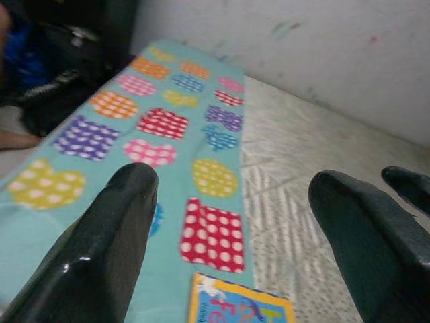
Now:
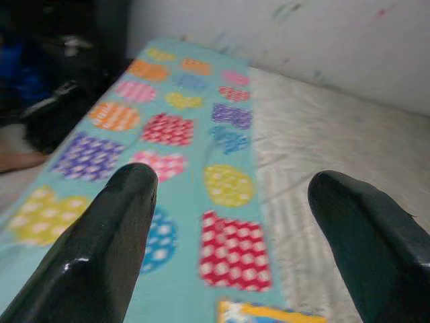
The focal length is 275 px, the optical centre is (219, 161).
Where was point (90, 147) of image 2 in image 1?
[88, 130]
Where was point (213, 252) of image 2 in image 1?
[194, 233]
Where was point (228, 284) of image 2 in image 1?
[204, 263]
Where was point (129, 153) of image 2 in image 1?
[125, 139]
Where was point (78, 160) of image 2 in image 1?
[77, 140]
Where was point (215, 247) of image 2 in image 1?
[196, 230]
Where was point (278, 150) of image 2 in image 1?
[264, 153]
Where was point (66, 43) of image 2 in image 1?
[73, 33]
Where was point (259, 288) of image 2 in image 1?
[232, 269]
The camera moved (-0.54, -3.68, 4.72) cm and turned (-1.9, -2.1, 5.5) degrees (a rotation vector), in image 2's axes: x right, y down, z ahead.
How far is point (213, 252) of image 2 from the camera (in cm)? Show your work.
In image 1: (194, 233)
Lens distortion: small
Corrected for the turn = (194, 233) rotated by (1.9, 2.1, -5.5) degrees = (211, 225)
Disparity in y = 225 − 252 = -27 px
Pixels from centre = 225 − 161 = 64 px
Depth = (focal length × move down − pixels from centre × move ahead) ÷ disparity = (275 × (-3.68) − 64 × 4.72) ÷ (-27) = (-1012 − 302.08) ÷ (-27) = -1314.08 ÷ (-27) = 48.7 cm
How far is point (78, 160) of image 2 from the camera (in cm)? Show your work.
In image 1: (77, 140)
Lens distortion: small
Corrected for the turn = (77, 140) rotated by (1.9, 2.1, -5.5) degrees = (87, 144)
Disparity in y = 144 − 160 = -16 px
Pixels from centre = 144 − 161 = -17 px
Depth = (focal length × move down − pixels from centre × move ahead) ÷ disparity = (275 × (-3.68) − (-17) × 4.72) ÷ (-16) = (-1012 − (-80.24)) ÷ (-16) = -931.76 ÷ (-16) = 58.2 cm
